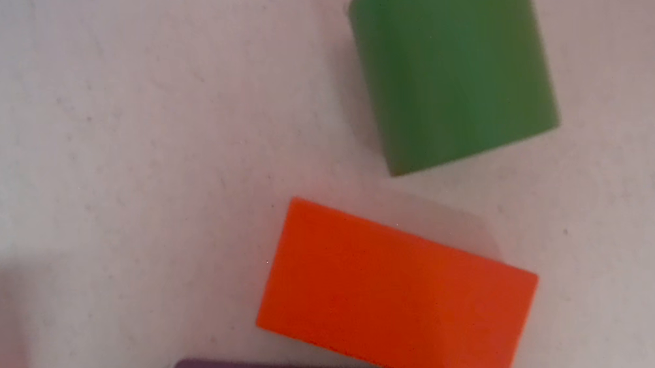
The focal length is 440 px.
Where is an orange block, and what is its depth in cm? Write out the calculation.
Position in the image: (378, 295)
Edges: (272, 260), (518, 339)
Apparent size = √((518 − 272)² + (339 − 260)²) = 258 px
Actual size ≈ 5.1 cm
Distance = focal length × actual size ÷ apparent size = 440 × 5.1 ÷ 258 = 8.7 cm
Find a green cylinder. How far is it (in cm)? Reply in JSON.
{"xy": [443, 23], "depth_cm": 6.8}
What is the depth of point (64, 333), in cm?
9.8
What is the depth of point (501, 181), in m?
0.097
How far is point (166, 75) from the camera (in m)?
0.095
